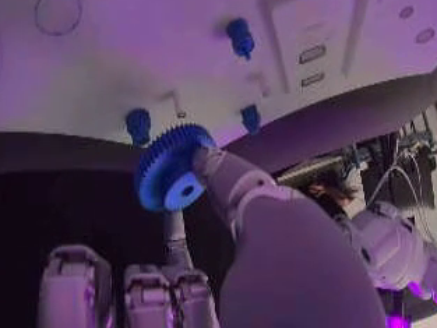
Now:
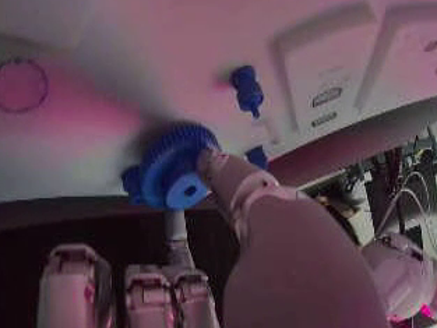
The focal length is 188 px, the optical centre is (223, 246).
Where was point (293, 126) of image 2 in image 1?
[284, 84]
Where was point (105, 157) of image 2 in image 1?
[113, 96]
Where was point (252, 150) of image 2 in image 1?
[246, 108]
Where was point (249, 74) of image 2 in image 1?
[242, 25]
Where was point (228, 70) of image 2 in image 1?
[224, 21]
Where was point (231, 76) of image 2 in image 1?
[226, 26]
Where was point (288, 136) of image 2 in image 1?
[280, 96]
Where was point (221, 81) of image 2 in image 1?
[218, 31]
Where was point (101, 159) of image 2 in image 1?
[109, 98]
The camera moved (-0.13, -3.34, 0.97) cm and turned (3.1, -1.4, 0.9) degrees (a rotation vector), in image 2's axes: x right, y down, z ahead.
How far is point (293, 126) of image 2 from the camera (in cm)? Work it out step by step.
Match in image 1: (284, 84)
Lens distortion: too large to triangulate
Estimated depth ≈ 15.8 cm
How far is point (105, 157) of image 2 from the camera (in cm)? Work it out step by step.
Match in image 1: (113, 96)
Lens distortion: too large to triangulate
Estimated depth ≈ 10.4 cm
